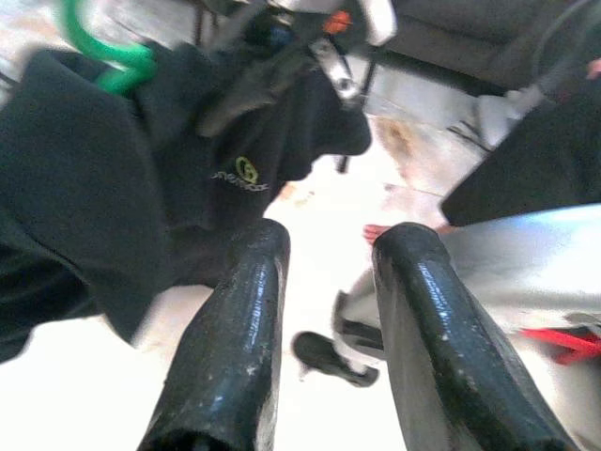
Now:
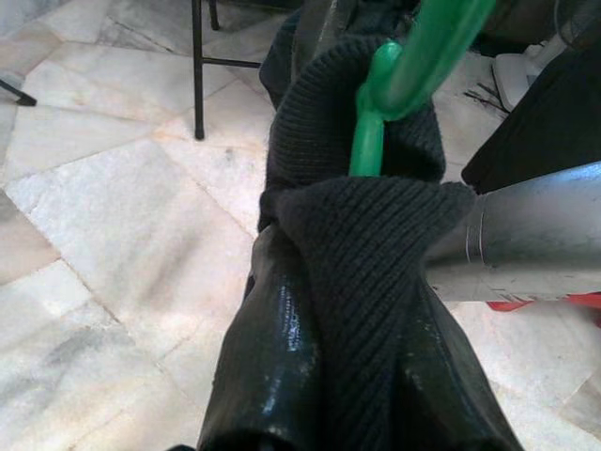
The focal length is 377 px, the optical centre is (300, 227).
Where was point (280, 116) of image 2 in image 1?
moved
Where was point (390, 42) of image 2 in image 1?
moved
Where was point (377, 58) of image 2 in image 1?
moved
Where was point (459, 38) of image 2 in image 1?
moved
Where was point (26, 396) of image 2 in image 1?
out of view
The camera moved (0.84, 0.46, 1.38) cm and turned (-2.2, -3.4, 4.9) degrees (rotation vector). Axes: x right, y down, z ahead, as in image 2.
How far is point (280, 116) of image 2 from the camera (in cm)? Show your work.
Match in image 1: it moved, so can't triangulate
Depth ≈ 7.9 cm
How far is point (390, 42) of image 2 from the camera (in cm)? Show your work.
Match in image 1: it moved, so can't triangulate
Depth ≈ 6.2 cm
